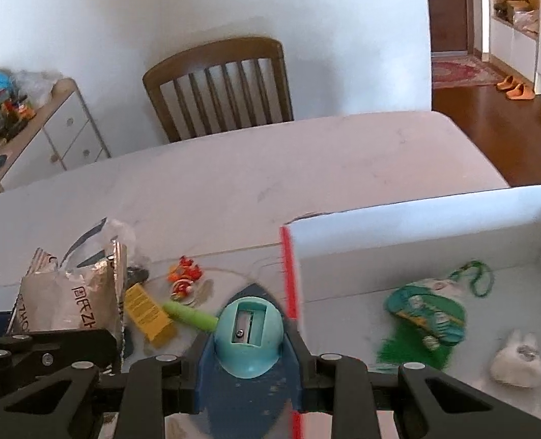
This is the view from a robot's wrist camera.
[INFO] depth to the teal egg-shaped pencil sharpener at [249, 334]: 13.6 centimeters
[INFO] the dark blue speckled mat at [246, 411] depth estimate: 30.5 centimeters
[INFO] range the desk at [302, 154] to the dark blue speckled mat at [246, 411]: 39.1 centimeters
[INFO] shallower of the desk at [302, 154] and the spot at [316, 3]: the desk at [302, 154]
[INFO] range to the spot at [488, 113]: 199.0 centimeters
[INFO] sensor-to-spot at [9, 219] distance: 64.6 centimeters
